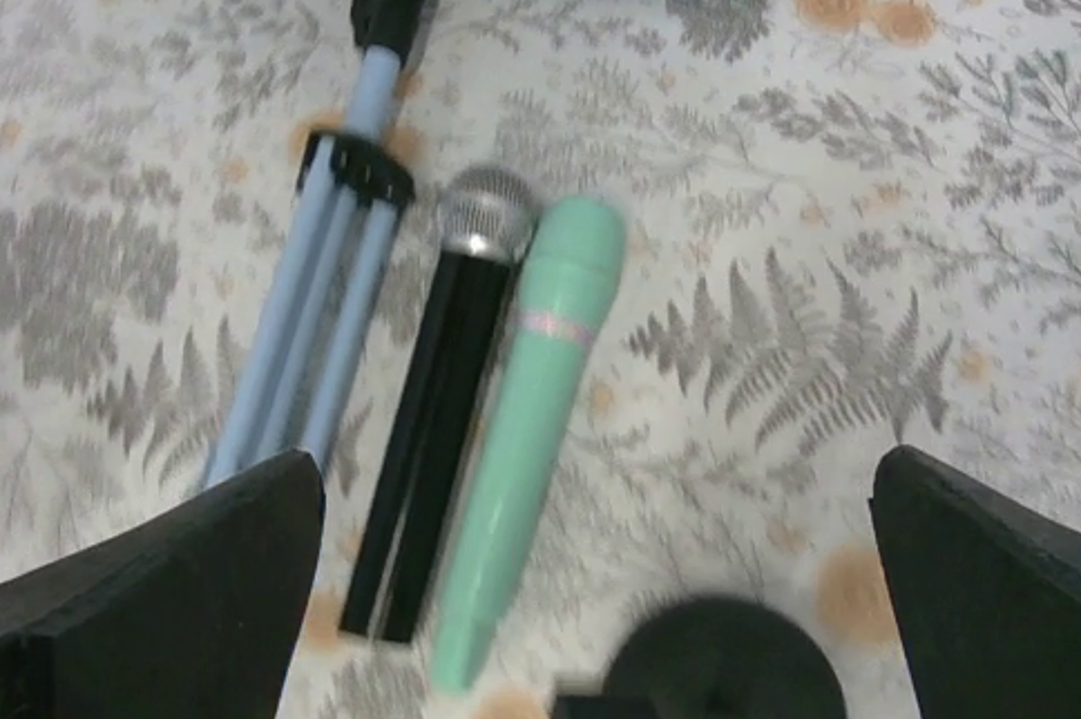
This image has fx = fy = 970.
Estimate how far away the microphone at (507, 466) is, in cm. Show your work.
Physical size ~ 24.1 cm
Edge pixels: (434, 684), (597, 199)
Size in pixels = sqrt((597 - 434)**2 + (684 - 199)**2) = 512 px
Distance = focal length * physical size / size in pixels = 970 * 24.1 / 512 = 45.7 cm
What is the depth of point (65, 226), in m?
0.53
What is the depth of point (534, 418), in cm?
44.4
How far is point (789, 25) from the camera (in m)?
0.52
